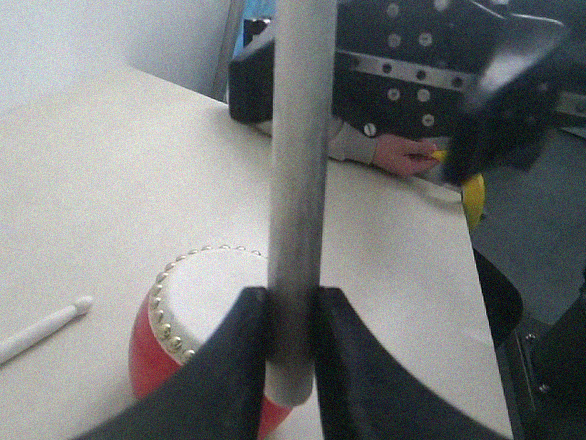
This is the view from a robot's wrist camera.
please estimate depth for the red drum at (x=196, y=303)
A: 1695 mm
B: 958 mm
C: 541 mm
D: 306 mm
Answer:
D: 306 mm
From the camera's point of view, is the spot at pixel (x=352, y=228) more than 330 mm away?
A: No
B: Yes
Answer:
B: Yes
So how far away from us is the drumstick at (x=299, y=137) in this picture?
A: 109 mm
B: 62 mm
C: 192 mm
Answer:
A: 109 mm
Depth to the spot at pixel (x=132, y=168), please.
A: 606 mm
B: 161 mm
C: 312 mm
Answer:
A: 606 mm
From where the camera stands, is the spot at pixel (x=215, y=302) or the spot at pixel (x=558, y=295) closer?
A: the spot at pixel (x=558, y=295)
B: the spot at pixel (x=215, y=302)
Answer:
B: the spot at pixel (x=215, y=302)
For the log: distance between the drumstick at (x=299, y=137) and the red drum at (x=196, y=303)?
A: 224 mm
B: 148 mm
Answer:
A: 224 mm
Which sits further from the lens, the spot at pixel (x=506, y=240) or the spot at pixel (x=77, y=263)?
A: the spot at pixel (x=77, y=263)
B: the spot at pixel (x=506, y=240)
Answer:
B: the spot at pixel (x=506, y=240)
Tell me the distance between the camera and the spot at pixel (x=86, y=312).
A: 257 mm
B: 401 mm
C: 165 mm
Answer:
B: 401 mm
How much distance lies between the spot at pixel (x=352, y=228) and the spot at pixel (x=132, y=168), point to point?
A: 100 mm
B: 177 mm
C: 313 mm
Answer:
C: 313 mm
